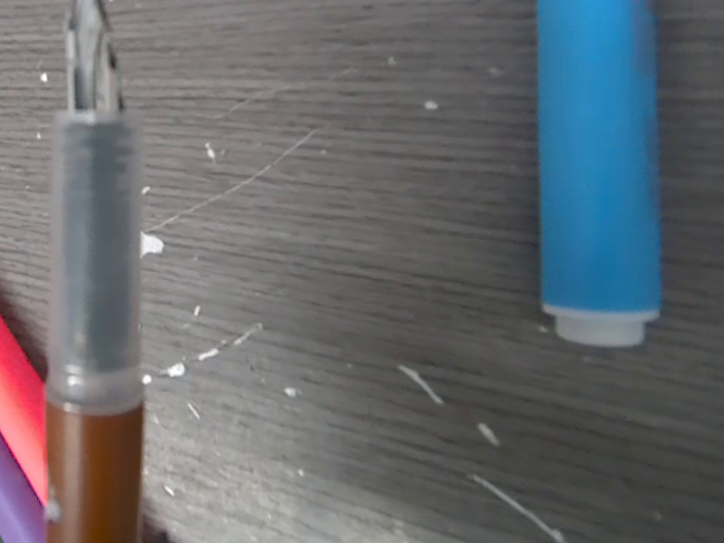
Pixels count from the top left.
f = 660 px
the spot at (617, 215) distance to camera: 12.5 centimetres
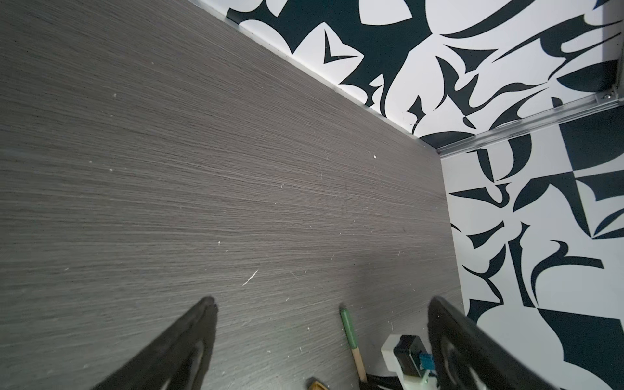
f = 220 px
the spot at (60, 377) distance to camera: 16.7 centimetres
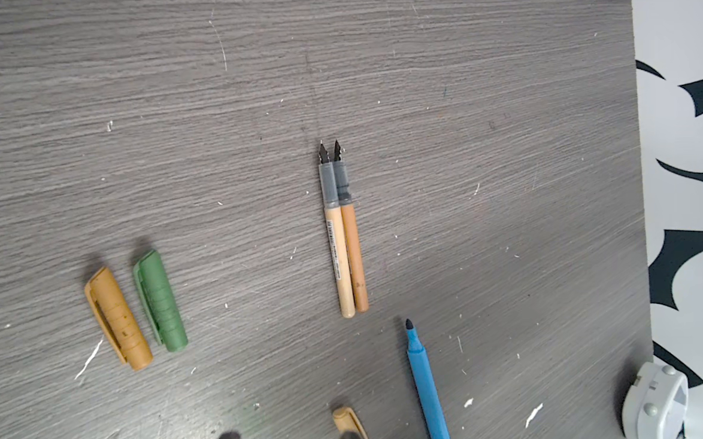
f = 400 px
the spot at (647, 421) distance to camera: 55.3 centimetres
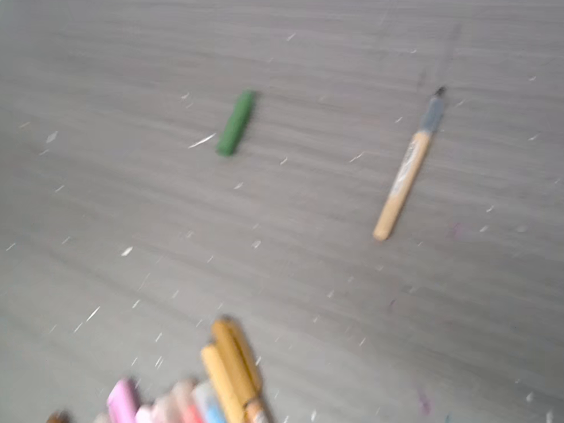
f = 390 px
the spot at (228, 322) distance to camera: 28.4 centimetres
